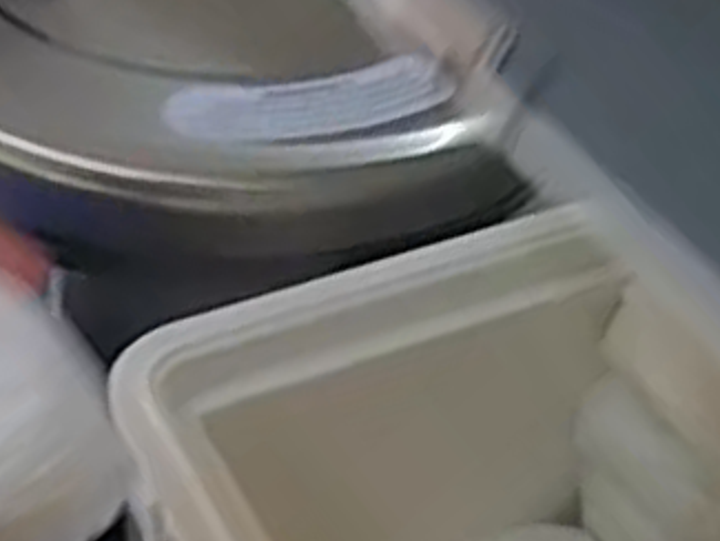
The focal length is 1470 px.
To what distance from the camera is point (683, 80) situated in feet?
1.913

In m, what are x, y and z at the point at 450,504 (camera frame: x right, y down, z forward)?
(0.036, 0.093, 0.592)

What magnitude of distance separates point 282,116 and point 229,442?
15.4 centimetres

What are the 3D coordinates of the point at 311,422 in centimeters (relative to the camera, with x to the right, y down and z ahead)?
(-1.7, 5.3, 52.0)

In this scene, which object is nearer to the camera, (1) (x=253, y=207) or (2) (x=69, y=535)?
(2) (x=69, y=535)

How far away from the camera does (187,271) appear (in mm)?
585

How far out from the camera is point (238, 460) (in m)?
0.509

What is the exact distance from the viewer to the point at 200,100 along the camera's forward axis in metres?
0.591

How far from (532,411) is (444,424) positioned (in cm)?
4.3

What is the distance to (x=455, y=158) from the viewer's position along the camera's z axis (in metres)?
0.607

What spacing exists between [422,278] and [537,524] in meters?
0.144

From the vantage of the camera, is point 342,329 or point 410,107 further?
point 410,107

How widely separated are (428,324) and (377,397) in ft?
0.108

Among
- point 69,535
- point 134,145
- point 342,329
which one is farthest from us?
point 134,145

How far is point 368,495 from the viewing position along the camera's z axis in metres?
0.557

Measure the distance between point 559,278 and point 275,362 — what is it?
0.118 m

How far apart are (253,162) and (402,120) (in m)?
0.065

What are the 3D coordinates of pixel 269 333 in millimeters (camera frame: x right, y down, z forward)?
(-32, 22, 517)

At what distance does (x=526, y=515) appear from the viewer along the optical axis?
0.626m

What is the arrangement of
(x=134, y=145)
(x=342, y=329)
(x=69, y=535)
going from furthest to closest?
1. (x=134, y=145)
2. (x=342, y=329)
3. (x=69, y=535)

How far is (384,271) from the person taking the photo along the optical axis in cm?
54.0

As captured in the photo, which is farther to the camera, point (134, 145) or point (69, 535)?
point (134, 145)

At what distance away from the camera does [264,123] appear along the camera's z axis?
0.594 meters
